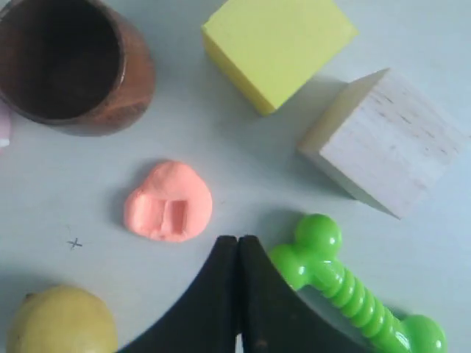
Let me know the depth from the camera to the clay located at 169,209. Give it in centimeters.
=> 24.8
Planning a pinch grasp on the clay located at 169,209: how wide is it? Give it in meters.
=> 0.052
